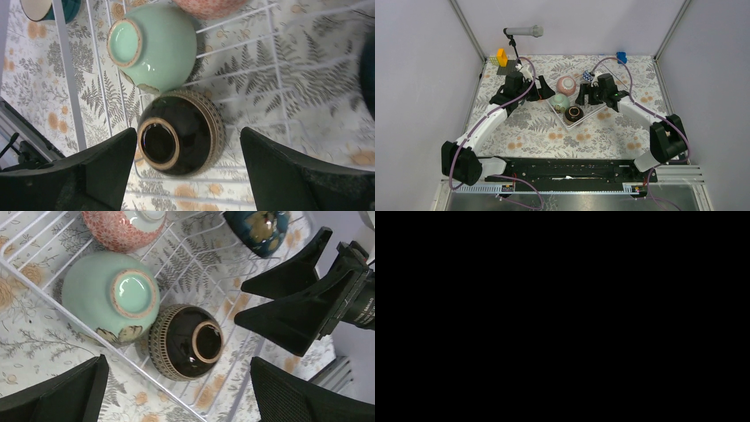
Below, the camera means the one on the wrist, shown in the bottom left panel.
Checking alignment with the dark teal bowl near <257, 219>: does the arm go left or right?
right

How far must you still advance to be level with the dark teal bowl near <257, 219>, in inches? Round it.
11 in

